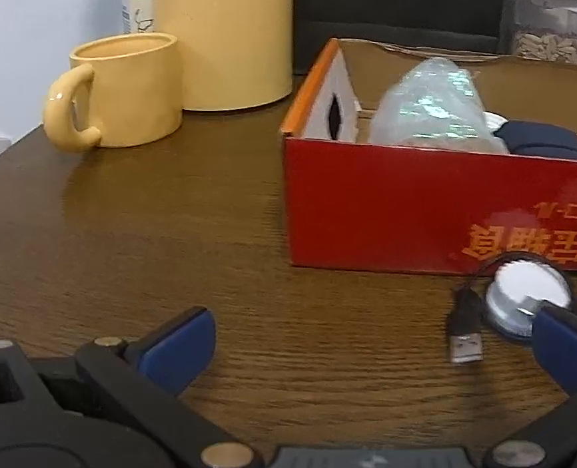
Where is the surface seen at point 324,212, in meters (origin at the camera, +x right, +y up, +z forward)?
(0.017, 0.010, 0.231)

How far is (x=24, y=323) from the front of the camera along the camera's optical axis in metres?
0.221

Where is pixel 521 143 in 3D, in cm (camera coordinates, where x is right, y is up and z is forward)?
(15.0, 5.8, 29.5)

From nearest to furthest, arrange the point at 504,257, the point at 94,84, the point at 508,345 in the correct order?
1. the point at 508,345
2. the point at 504,257
3. the point at 94,84

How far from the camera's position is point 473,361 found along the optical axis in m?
0.194

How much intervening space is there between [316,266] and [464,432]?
115mm

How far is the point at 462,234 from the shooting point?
224 millimetres

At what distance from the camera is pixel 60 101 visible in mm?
328

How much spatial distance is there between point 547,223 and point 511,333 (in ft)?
0.184

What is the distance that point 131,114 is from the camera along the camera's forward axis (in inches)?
14.90

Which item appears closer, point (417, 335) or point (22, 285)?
point (417, 335)

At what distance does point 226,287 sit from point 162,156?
0.556 feet

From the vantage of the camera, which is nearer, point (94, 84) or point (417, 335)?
point (417, 335)

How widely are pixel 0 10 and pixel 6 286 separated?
0.709 meters

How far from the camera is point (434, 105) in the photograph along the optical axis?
0.206 metres

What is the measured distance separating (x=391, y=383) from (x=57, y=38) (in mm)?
771

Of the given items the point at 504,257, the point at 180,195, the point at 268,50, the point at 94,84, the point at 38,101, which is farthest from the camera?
the point at 38,101

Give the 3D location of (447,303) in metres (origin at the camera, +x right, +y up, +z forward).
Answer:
(0.074, -0.034, 0.226)

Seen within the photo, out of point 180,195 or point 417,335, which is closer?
point 417,335

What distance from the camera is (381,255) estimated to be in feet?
0.788

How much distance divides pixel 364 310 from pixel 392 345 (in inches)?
0.99

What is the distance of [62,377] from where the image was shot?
0.299ft

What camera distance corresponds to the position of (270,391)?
0.189 m
